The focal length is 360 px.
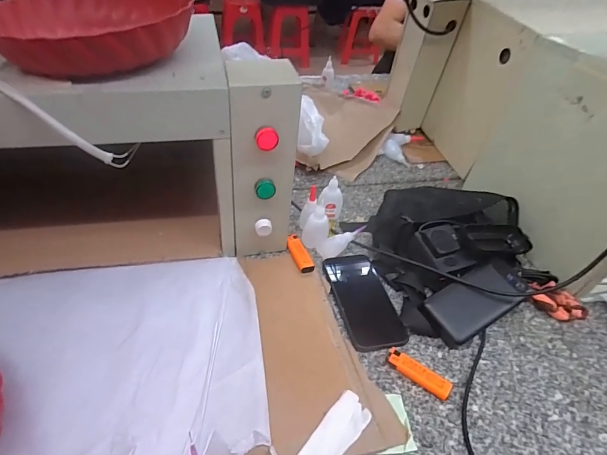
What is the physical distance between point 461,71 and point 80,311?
85.0 centimetres

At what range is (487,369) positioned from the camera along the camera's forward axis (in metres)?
0.49

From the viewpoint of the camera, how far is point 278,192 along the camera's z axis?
1.697 ft

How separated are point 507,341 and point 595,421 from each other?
118 mm

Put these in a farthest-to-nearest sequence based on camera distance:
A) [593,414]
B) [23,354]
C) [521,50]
1. [521,50]
2. [593,414]
3. [23,354]

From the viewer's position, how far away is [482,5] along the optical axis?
73.9 centimetres

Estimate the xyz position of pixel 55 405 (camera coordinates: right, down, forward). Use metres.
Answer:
(-0.283, 0.203, 0.365)

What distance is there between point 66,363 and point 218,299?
20.6 cm

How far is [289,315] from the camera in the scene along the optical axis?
0.51 meters

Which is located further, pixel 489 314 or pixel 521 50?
pixel 521 50

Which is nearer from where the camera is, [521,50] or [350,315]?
[350,315]

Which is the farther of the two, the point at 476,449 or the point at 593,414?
the point at 593,414

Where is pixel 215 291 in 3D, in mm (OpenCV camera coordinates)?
(-130, 95, 504)

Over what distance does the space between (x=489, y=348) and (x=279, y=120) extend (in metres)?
0.41

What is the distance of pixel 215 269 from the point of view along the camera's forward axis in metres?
0.53

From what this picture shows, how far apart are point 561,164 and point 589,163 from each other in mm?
40

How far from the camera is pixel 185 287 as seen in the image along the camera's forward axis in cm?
51.2

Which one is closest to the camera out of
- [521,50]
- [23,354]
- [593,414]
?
[23,354]

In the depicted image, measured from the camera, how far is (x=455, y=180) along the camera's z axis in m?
0.82

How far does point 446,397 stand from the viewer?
0.44m

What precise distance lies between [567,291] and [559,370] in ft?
0.45

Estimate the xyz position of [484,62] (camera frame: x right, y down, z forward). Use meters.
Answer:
(0.340, -0.313, 0.753)

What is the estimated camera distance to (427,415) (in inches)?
17.09
